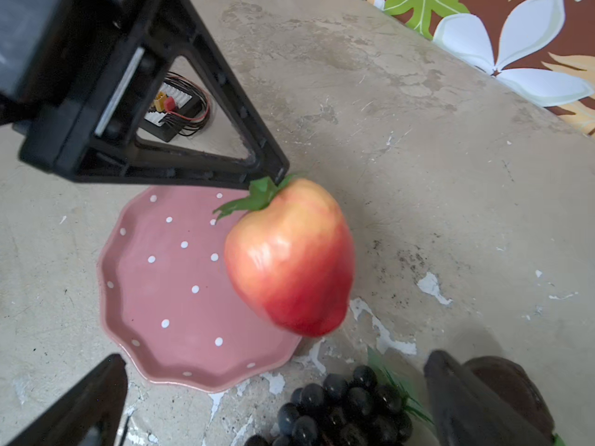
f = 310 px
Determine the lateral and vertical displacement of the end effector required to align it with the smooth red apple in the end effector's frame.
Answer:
right: 0.5 centimetres; up: 1.3 centimetres
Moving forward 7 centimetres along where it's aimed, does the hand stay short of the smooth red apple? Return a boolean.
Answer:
false
